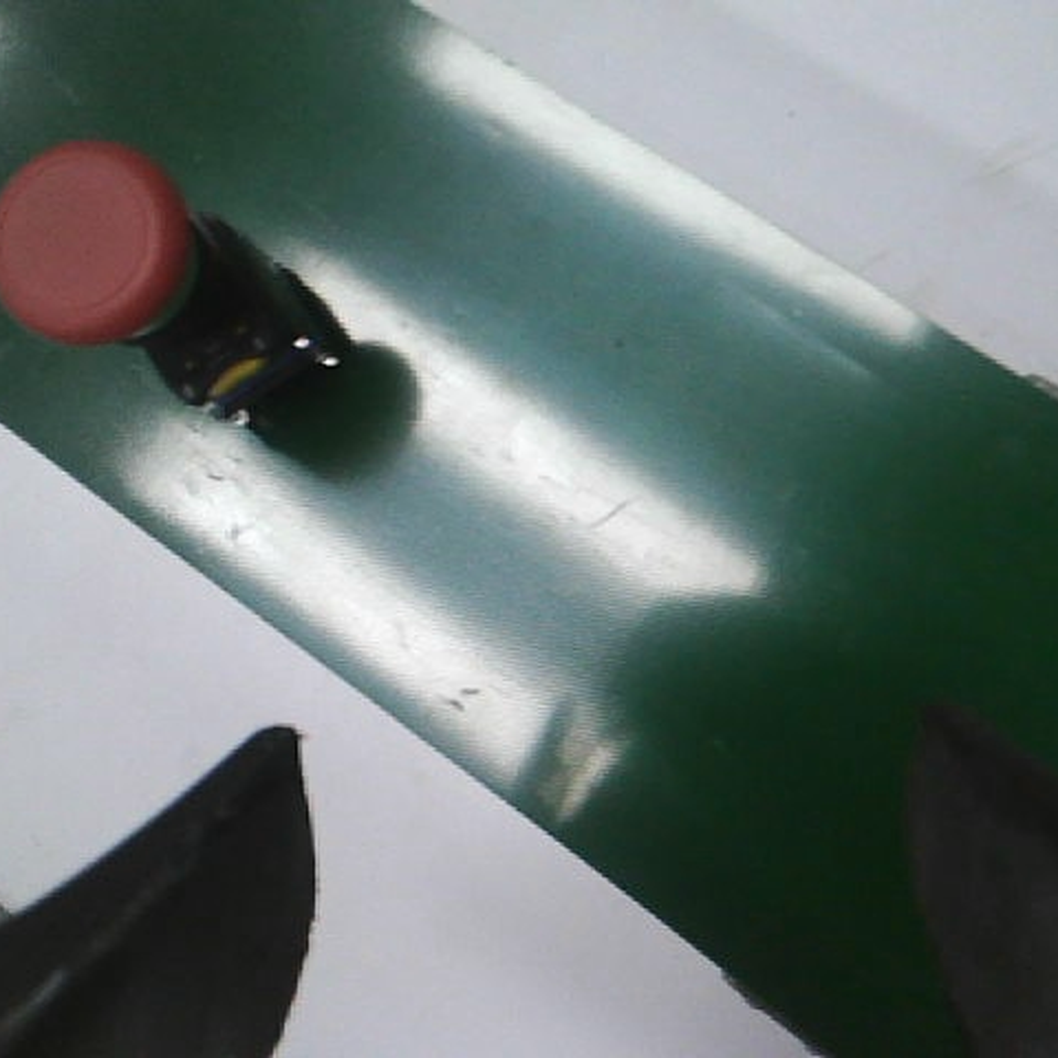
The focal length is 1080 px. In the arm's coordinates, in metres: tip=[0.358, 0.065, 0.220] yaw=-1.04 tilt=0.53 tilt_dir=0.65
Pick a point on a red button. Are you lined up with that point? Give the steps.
Red button: at (87, 232)
Where the gripper would land: (666, 742)
Gap right in the image ≈ -0.087 m
Gap up in the image ≈ 0.086 m
Image right, in the arm's axes = (cos(yaw), sin(yaw)) = (cos(-1.04), sin(-1.04)) = (0.506, -0.862)
Image up, in the arm's axes = (-sin(yaw), cos(yaw)) = (0.862, 0.506)
Move = gap right × image right + gap up × image up = -0.087 × (0.506, -0.862) + 0.086 × (0.862, 0.506) = (0.030, 0.119) m
New position = tip + move = (0.358, 0.065) + (0.030, 0.119) = (0.388, 0.184) m
Length of the move = √(0.030² + 0.119²) = 0.123 m
Lined up (within 0.02 m)? 0.123 ≥ 0.02, so no
